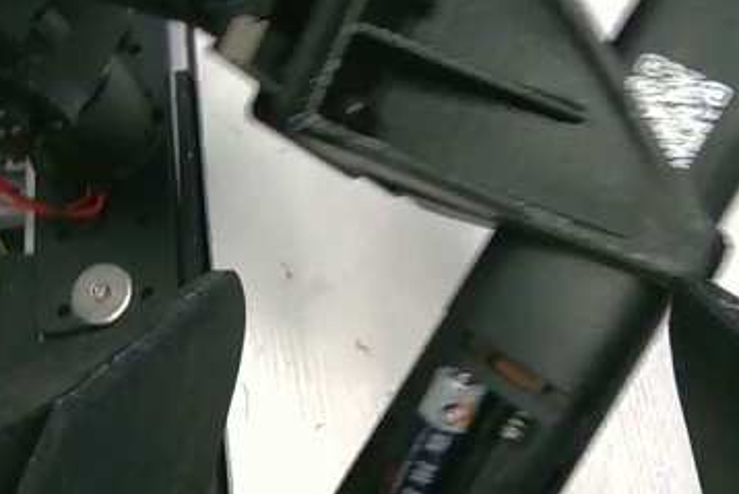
Straight-line distance, gripper fingertips to the battery at (444,414)?
(A) 2.6 centimetres
(B) 4.8 centimetres
(A) 2.6 centimetres
